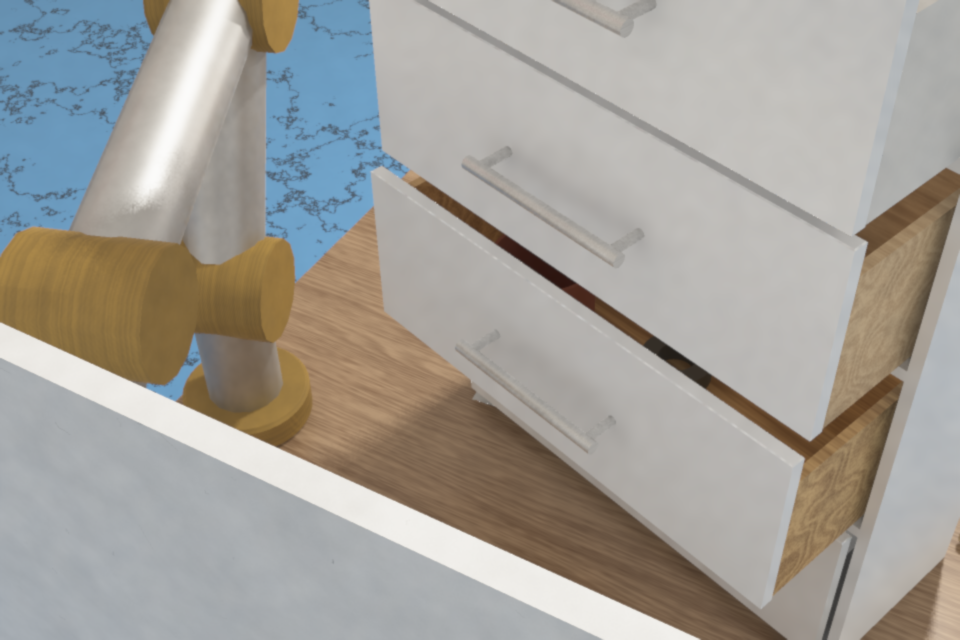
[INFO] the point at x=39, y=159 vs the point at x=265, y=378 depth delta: 1.8 m
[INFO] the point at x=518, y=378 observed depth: 1.0 m
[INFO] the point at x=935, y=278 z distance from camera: 0.8 m
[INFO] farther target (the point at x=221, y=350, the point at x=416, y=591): The point at x=221, y=350
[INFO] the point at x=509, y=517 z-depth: 1.2 m
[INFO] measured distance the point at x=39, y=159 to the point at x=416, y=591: 2.7 m
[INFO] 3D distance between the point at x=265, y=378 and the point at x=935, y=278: 0.7 m
